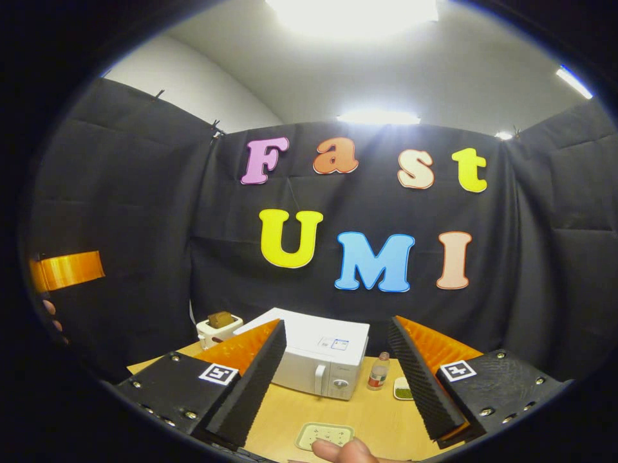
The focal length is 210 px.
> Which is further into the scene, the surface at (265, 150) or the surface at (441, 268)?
The surface at (265, 150).
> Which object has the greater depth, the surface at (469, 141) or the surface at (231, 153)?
The surface at (231, 153).
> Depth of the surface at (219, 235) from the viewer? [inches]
43.4 inches.
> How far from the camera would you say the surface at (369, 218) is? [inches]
33.9 inches.
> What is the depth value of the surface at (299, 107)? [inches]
93.0 inches.
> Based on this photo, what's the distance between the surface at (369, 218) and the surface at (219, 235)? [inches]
32.3 inches.
